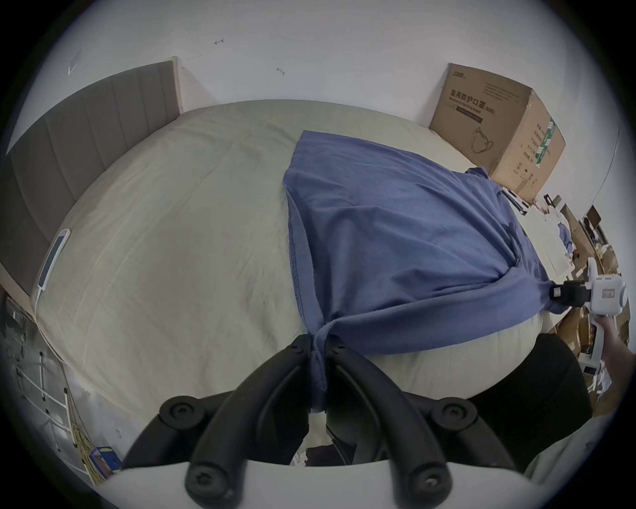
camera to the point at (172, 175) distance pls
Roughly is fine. 0.26 m
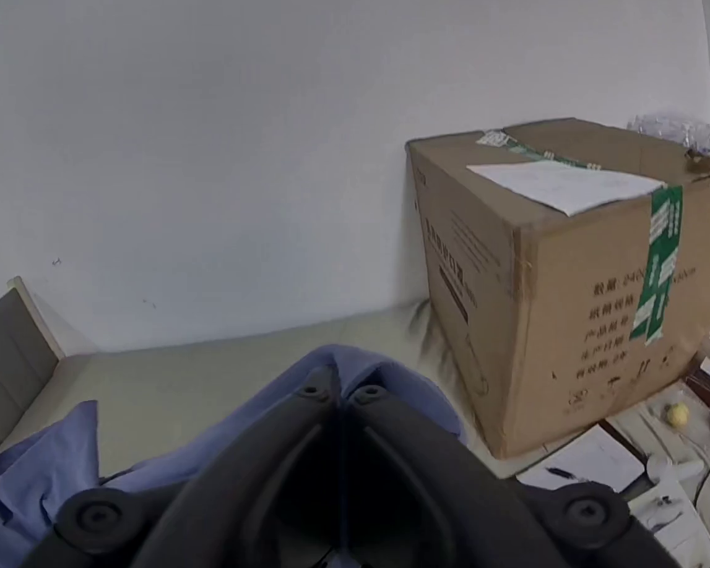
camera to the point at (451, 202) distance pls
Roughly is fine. 0.63 m
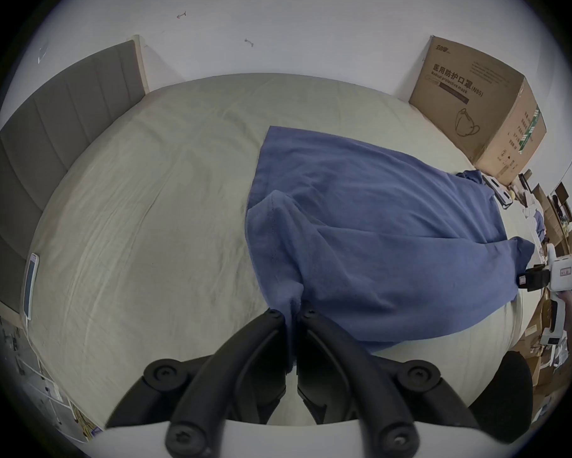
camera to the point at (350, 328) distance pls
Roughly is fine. 0.13 m
